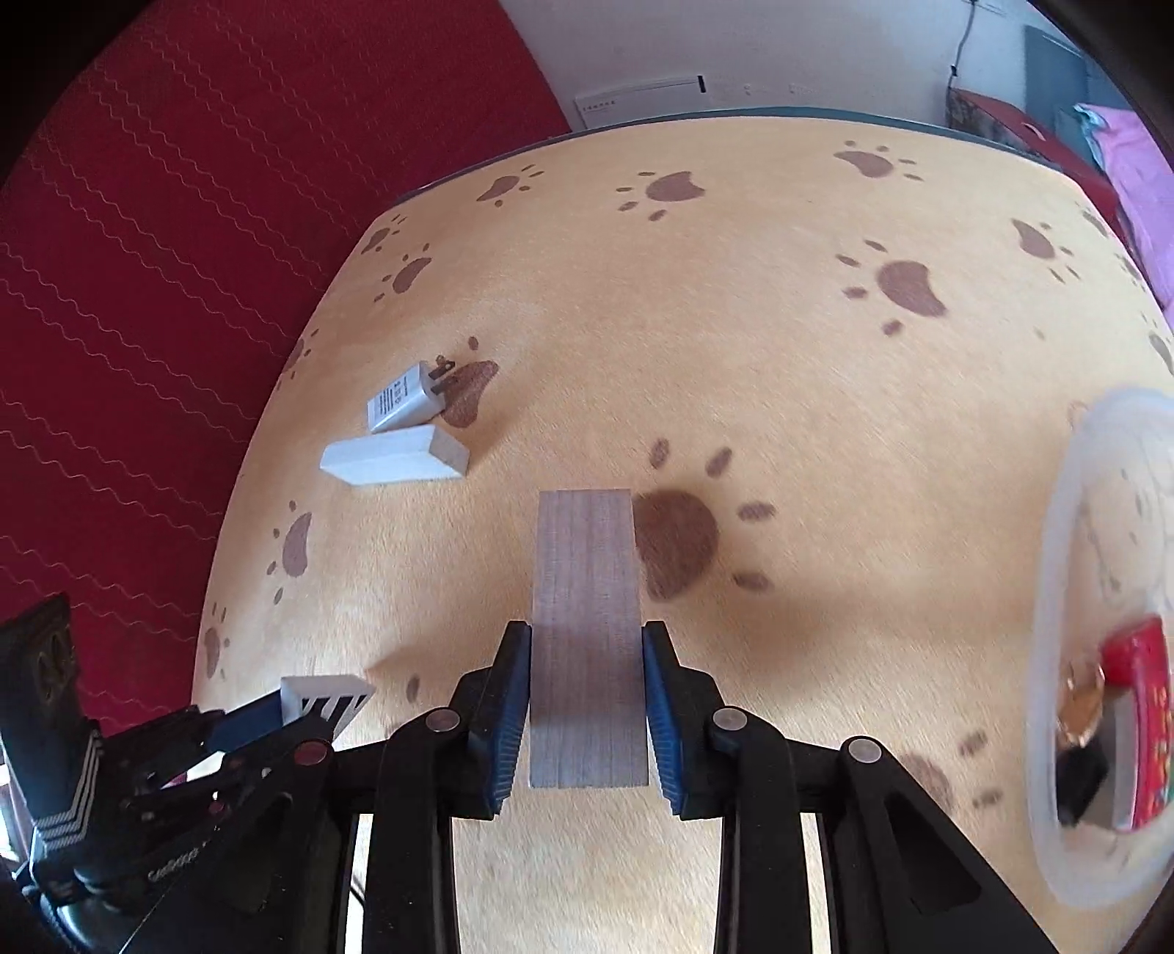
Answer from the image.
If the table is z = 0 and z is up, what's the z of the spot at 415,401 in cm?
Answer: 2.0 centimeters.
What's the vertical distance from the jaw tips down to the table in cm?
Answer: 4.0 centimeters.
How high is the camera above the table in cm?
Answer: 16.6 centimeters.
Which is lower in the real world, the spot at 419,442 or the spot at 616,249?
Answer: The spot at 616,249.
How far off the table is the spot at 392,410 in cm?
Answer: 2.1 centimeters.
